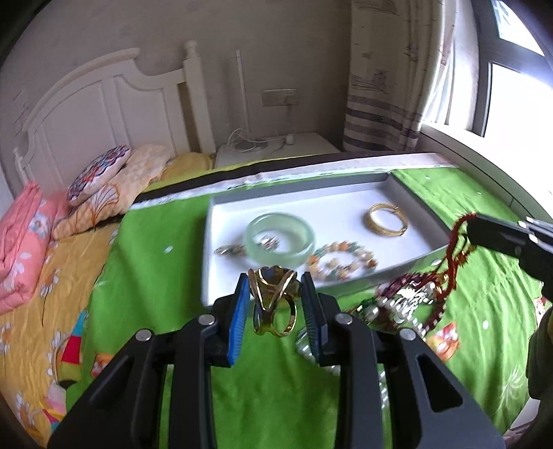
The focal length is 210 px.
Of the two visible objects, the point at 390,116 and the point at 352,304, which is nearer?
the point at 352,304

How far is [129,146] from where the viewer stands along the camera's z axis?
0.846m

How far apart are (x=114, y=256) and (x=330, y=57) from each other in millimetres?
1155

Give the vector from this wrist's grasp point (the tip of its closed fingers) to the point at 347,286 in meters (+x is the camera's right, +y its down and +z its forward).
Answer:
(0.066, 0.019, 0.051)

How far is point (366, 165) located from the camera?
40.1 cm

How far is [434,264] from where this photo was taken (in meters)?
0.206

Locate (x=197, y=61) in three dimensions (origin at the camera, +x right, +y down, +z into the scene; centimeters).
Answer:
(-34.1, -72.2, 67.1)

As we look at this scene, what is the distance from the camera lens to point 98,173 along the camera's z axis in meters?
0.590

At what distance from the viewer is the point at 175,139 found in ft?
2.947

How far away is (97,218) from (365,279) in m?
0.847

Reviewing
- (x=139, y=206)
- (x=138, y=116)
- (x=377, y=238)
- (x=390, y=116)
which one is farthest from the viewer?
(x=138, y=116)

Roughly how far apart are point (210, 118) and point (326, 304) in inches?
41.05

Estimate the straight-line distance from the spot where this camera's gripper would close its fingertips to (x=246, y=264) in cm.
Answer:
10.6

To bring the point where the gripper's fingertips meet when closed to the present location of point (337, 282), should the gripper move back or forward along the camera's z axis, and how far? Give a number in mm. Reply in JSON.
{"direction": "forward", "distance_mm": 44}

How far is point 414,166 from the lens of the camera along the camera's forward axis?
402mm

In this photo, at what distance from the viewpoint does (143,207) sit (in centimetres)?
34.6

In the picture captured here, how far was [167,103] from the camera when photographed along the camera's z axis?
0.774 meters

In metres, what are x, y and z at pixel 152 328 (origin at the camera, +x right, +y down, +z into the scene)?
(-0.123, 0.101, 0.171)

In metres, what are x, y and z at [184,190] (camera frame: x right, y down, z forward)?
(-0.171, -0.070, 0.373)

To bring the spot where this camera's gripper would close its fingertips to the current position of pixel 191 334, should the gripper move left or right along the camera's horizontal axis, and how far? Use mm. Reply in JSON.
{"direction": "left", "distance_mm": 31}

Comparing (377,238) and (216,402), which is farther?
(377,238)

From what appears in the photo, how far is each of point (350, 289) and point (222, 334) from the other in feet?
0.485

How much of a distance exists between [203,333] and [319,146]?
3.038ft

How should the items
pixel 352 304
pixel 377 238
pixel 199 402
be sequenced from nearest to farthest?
pixel 199 402
pixel 352 304
pixel 377 238

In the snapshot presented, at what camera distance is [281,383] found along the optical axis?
13.7 centimetres

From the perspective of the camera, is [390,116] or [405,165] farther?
[390,116]

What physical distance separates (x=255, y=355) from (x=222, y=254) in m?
0.124
